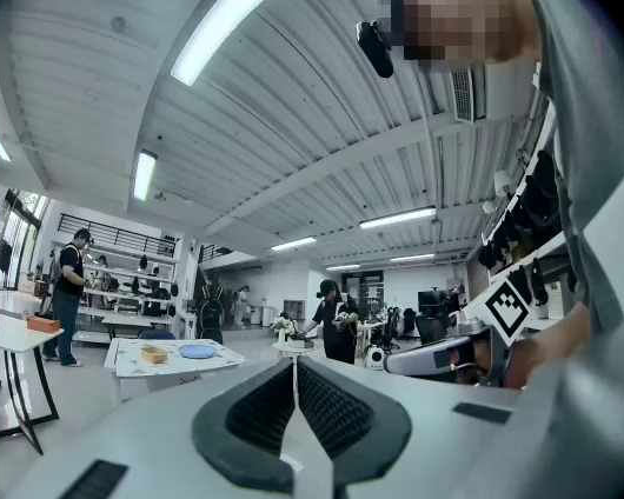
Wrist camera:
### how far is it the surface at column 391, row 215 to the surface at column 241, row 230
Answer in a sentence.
distance from the surface at column 391, row 215 to the surface at column 241, row 230 is roughly 3.29 meters

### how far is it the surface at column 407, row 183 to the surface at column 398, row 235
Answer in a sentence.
The estimated distance from the surface at column 398, row 235 to the surface at column 407, row 183 is 2.03 meters.

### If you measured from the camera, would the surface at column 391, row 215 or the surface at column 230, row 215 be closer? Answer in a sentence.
Of the surface at column 391, row 215 and the surface at column 230, row 215, the one in front from the camera's view is the surface at column 391, row 215.

